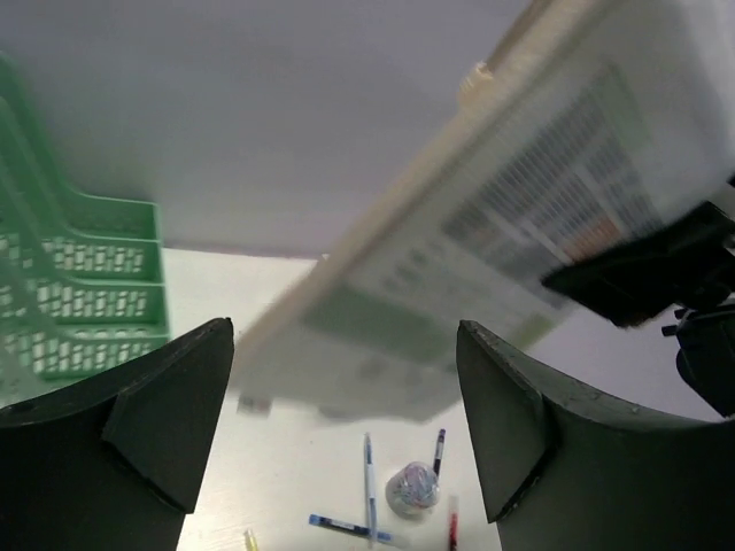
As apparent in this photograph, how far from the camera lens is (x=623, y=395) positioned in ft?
2.694

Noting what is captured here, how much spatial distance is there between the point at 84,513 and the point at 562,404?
0.082 meters

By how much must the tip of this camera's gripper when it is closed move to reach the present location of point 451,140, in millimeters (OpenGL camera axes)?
(48, 80, -55)

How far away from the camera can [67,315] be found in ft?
1.884

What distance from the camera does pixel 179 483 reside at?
0.107 metres

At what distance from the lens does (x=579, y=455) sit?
65 millimetres

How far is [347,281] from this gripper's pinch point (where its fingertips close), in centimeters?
9.2

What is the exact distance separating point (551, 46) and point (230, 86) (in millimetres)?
503

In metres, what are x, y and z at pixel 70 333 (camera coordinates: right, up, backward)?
(-0.371, -0.069, -0.574)

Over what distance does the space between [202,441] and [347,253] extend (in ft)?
0.423

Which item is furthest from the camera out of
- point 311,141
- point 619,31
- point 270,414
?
point 311,141

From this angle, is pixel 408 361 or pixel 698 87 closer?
pixel 698 87

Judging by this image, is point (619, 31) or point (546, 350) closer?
point (619, 31)

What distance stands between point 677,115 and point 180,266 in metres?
0.688

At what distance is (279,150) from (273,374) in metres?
0.486

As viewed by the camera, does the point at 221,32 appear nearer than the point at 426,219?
No

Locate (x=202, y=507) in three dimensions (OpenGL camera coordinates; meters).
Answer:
(-0.182, -0.266, -0.520)

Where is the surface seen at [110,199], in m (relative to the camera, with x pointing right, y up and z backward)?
(-0.357, 0.116, -0.645)

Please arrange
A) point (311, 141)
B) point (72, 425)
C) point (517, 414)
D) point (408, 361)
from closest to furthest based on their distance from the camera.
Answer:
point (72, 425)
point (517, 414)
point (408, 361)
point (311, 141)

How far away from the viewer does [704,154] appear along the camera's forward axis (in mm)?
267

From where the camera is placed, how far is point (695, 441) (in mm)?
44

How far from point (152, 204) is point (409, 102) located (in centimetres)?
42.5

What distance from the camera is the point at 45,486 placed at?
0.063 metres

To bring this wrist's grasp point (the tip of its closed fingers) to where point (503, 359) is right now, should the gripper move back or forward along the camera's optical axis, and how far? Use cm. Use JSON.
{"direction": "back", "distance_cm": 4.6}

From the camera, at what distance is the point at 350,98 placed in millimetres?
662

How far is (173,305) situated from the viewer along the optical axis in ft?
2.249

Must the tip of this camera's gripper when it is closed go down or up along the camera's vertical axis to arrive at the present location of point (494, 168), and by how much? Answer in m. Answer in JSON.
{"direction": "up", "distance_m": 0.070}
